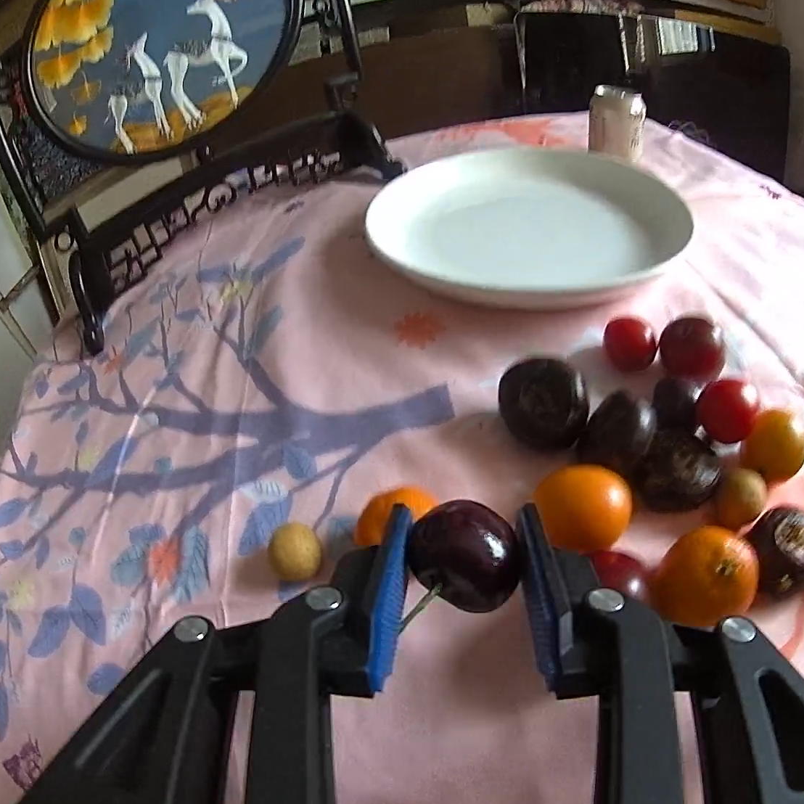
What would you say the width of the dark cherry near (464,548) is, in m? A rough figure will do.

approximately 0.03 m

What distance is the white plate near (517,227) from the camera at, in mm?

approximately 346 mm

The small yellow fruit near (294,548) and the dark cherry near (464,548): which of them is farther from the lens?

the small yellow fruit

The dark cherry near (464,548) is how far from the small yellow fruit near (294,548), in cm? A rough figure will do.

approximately 10 cm

